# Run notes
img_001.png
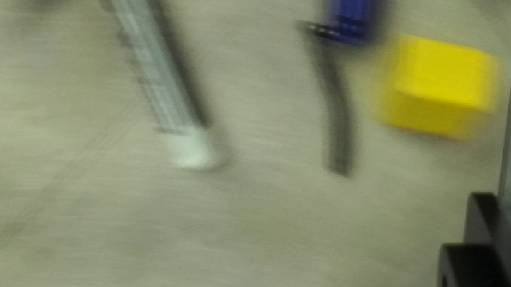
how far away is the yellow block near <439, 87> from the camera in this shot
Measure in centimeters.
28.8 centimetres.
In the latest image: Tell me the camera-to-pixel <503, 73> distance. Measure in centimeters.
32.6 centimetres.
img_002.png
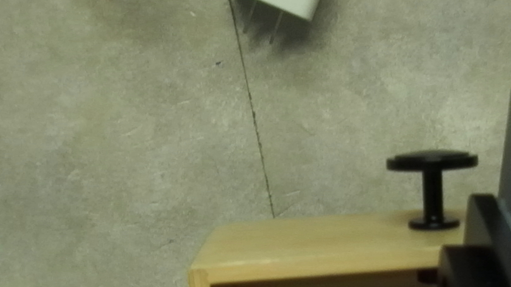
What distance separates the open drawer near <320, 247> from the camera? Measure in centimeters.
20.5 centimetres.
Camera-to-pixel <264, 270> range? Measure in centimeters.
19.5 centimetres.
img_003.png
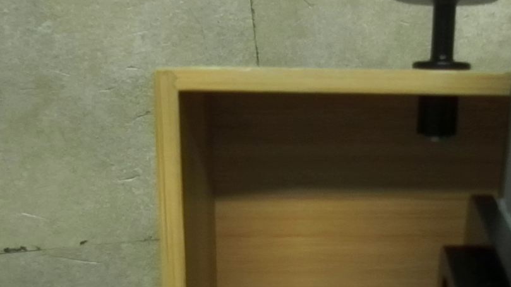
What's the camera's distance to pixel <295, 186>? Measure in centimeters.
23.7 centimetres.
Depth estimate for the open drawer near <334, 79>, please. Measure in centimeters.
17.0 centimetres.
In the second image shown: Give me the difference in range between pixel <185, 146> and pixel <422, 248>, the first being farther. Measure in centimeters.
14.6 centimetres.
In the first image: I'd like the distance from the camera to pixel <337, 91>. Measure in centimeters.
32.5 centimetres.
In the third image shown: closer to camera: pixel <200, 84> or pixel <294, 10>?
Pixel <200, 84>.
